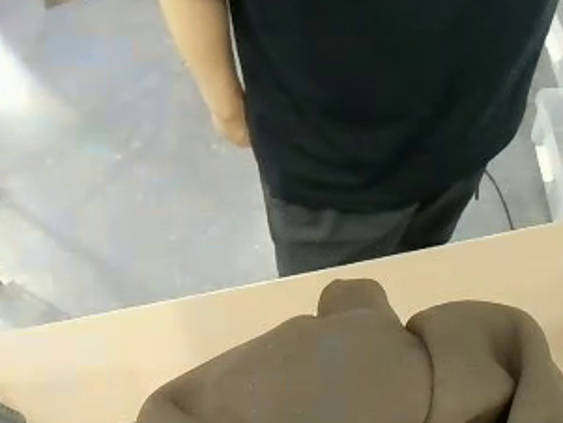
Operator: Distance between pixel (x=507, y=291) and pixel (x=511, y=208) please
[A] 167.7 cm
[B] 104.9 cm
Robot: B
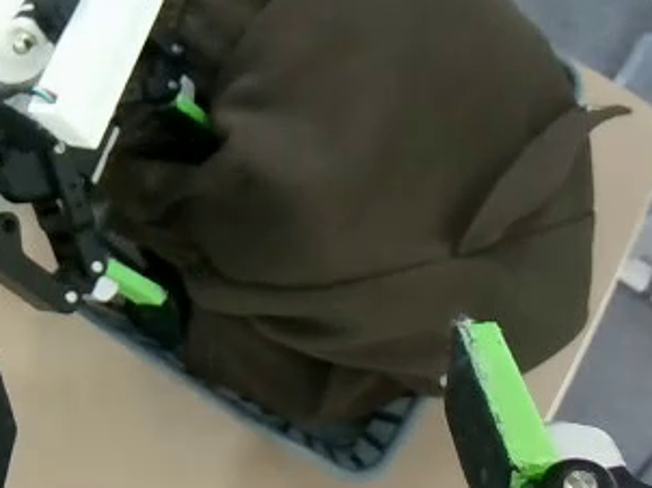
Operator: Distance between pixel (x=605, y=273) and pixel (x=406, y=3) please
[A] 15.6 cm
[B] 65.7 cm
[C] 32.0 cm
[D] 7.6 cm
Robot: C
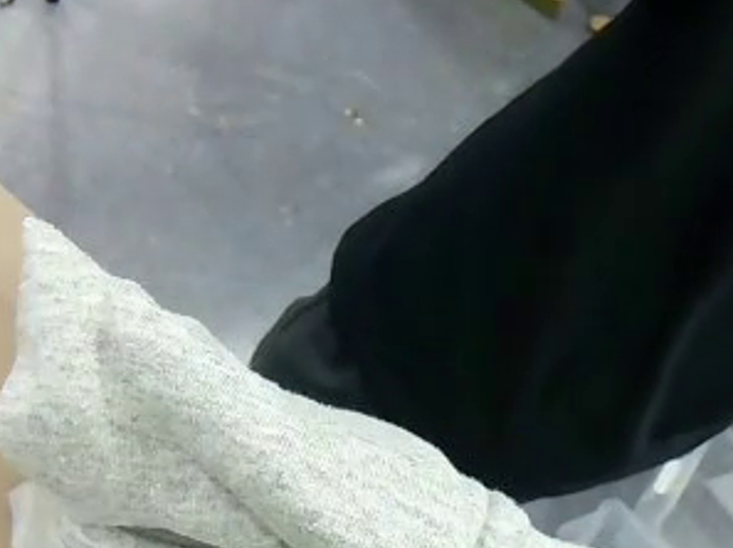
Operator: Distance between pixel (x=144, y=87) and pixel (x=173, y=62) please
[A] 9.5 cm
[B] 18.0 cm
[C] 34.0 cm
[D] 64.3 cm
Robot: A
